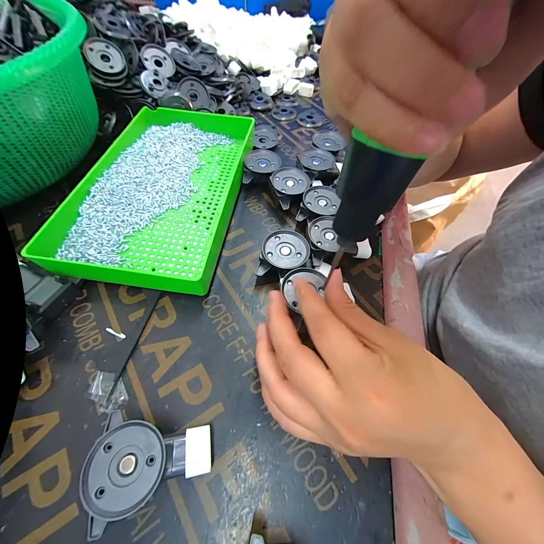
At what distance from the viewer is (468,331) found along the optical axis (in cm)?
20.6

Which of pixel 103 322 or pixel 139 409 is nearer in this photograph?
pixel 139 409

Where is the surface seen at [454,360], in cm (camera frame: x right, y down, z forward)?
(17.1, 8.3, 22.6)

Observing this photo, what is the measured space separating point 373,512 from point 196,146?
388mm

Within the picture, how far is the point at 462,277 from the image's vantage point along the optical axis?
25.1 cm

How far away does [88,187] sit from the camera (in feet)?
0.800

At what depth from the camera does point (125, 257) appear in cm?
22.6

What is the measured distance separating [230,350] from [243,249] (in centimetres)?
10.3

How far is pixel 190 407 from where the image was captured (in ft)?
0.583

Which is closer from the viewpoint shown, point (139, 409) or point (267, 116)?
point (139, 409)

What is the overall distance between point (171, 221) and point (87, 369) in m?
0.148

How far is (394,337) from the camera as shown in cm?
14.8

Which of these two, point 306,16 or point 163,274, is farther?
point 306,16

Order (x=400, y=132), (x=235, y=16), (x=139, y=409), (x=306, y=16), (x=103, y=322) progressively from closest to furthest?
(x=400, y=132) → (x=139, y=409) → (x=103, y=322) → (x=235, y=16) → (x=306, y=16)

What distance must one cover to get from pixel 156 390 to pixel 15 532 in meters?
0.097

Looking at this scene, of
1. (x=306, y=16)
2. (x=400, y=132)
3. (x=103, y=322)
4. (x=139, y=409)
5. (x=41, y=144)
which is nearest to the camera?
(x=400, y=132)

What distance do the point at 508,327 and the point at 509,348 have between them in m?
0.024

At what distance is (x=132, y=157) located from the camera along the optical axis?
0.275m

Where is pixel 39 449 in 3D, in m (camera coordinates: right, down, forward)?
(-0.155, 0.118, 0.160)

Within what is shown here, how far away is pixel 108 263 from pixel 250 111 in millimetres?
330

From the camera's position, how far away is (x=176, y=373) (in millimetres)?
188

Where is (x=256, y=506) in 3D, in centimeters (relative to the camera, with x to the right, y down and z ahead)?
(-1.0, 14.6, 15.0)

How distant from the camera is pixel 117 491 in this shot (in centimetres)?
13.2
